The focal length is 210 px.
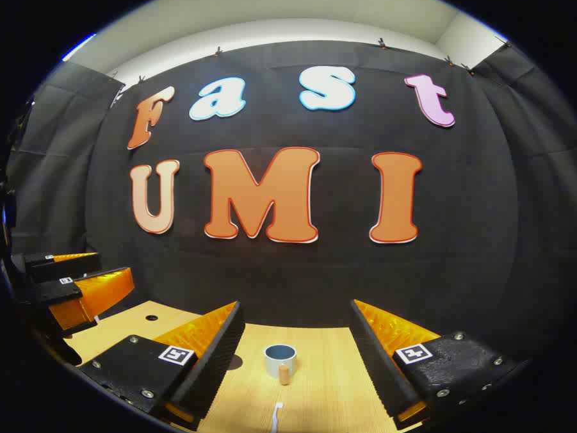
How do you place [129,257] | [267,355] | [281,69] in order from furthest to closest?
1. [129,257]
2. [281,69]
3. [267,355]

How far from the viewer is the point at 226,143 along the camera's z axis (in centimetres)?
61.0

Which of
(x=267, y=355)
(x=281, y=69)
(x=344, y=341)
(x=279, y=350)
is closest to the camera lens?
(x=267, y=355)

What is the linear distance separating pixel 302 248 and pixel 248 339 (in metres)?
0.391

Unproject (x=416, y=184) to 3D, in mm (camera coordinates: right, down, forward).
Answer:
(393, -113, 535)

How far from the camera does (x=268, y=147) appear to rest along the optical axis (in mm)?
593

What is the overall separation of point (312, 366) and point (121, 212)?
95.4 cm

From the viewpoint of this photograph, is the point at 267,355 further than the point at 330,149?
No

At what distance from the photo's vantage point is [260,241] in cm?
60.6

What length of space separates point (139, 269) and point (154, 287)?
0.353ft

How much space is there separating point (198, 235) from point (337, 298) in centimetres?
50.9

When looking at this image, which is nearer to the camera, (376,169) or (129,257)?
(376,169)

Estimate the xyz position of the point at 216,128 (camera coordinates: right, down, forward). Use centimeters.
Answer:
(-24.7, -34.1, 61.3)

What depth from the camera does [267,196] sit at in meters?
0.592

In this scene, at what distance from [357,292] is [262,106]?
2.478 feet

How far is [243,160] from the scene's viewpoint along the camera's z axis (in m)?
0.601

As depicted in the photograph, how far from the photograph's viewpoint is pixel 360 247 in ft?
1.864

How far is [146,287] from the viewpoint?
0.690m

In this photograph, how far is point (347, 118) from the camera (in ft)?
1.838

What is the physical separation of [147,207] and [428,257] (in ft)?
3.310

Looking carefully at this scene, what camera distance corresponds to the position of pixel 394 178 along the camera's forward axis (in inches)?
21.43

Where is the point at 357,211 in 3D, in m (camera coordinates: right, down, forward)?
(0.198, -0.016, 0.564)

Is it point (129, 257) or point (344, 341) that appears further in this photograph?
point (129, 257)
